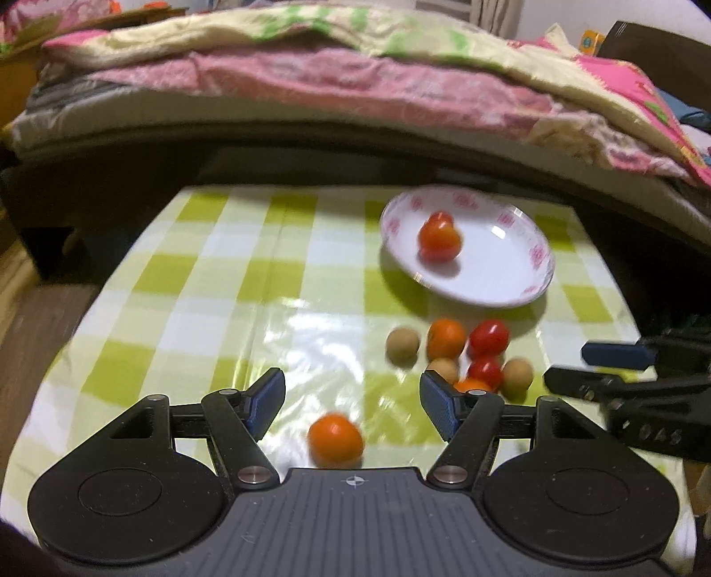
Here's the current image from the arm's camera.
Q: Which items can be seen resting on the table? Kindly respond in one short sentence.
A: On the table are a white plate with pink decorations, several red and orange tomatoes, and a few small, round, brownish items.
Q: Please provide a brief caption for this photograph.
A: Robot gripper above a checkered tabletop
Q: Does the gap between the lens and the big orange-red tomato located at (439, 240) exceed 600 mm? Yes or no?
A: No.
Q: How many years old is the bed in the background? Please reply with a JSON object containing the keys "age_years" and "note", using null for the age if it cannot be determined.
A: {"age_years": null, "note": "The age of the bed cannot be determined from the photograph."}
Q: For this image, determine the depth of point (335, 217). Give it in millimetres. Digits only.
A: 363
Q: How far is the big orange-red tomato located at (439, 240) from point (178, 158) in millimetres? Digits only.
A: 351
